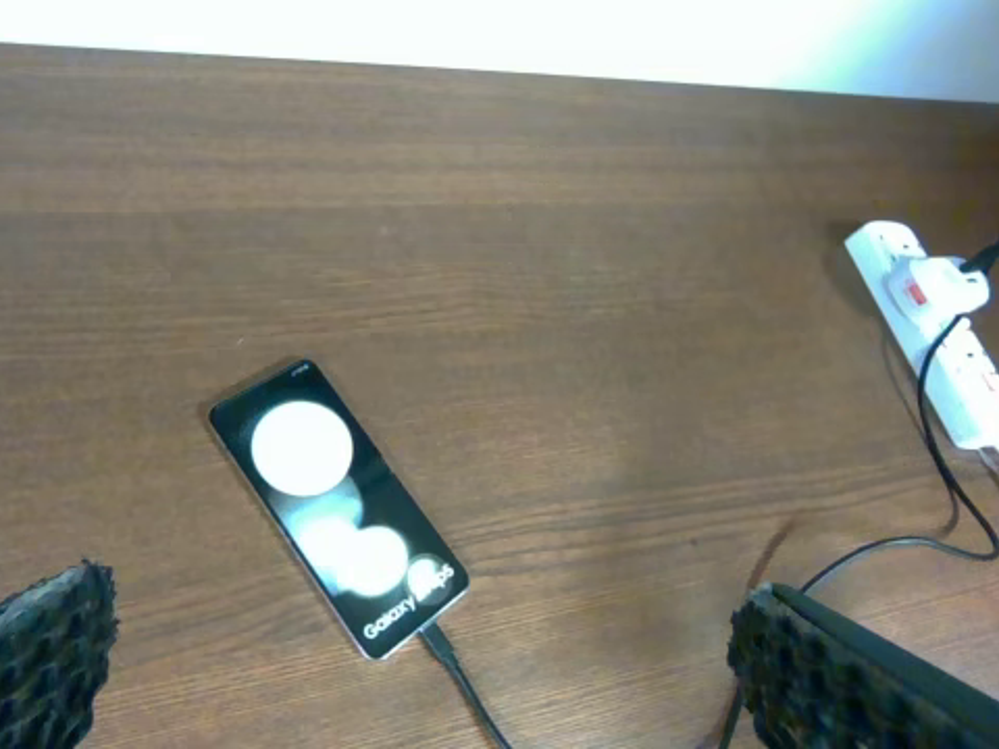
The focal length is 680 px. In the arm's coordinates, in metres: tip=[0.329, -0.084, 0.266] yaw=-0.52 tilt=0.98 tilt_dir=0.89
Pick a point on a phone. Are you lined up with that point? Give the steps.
Phone: at (379, 560)
Spot straight below the gripper: (296, 707)
Offset right in the picture ≈ 0.037 m
Offset up in the picture ≈ 0.073 m
Picture right, in the arm's axes = (cos(yaw), sin(yaw)) = (cos(-0.52), sin(-0.52)) = (0.868, -0.497)
Picture up, in the arm's axes = (-sin(yaw), cos(yaw)) = (0.497, 0.868)
Move = offset right × picture right + offset up × picture up = 0.037 × (0.868, -0.497) + 0.073 × (0.497, 0.868) = (0.068, 0.045) m
New position = tip + move = (0.329, -0.084) + (0.068, 0.045) = (0.397, -0.039) m
Distance to move = √(0.068² + 0.045²) = 0.082 m
Lined up (within 0.02 m)? 0.082 ≥ 0.02, so no
